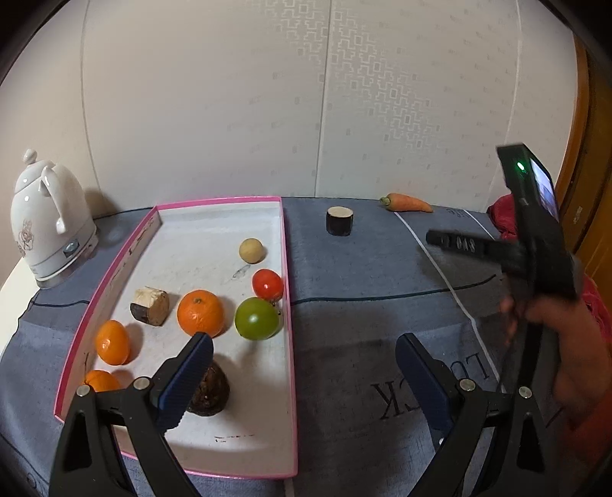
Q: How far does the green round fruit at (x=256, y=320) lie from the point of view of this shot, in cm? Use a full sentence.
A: In this image, the depth of the green round fruit at (x=256, y=320) is roughly 16.2cm.
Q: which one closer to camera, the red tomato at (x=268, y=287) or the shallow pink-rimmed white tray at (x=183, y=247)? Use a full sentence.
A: Of the two, the red tomato at (x=268, y=287) and the shallow pink-rimmed white tray at (x=183, y=247), the one nearest the camera is the red tomato.
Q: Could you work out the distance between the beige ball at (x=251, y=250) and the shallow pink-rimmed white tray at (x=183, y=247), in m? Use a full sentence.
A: The Euclidean distance from the beige ball at (x=251, y=250) to the shallow pink-rimmed white tray at (x=183, y=247) measures 0.098m.
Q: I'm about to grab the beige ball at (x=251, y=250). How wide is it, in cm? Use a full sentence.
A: The span of the beige ball at (x=251, y=250) from edge to edge is 2.6cm.
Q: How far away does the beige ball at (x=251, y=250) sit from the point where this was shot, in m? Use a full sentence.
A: In camera coordinates, the beige ball at (x=251, y=250) has a depth of 0.232m.
